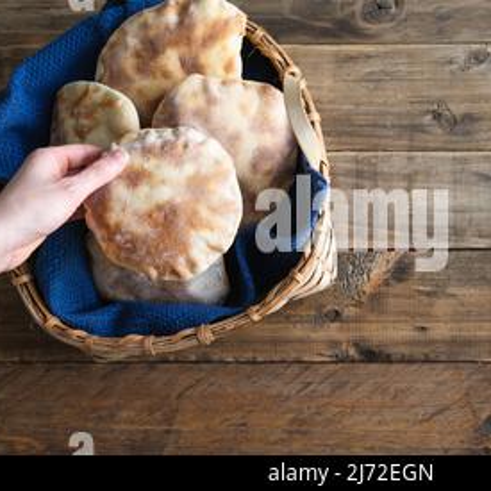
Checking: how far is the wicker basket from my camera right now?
1.34m.
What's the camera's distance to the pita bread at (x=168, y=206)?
1.31m.
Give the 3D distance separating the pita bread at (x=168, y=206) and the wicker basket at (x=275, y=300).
0.14m.
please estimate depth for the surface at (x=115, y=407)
1.54m.
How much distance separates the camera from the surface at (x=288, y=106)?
1.36m.
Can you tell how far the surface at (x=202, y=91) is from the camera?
1.35m.
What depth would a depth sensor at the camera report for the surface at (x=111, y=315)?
1.36m.
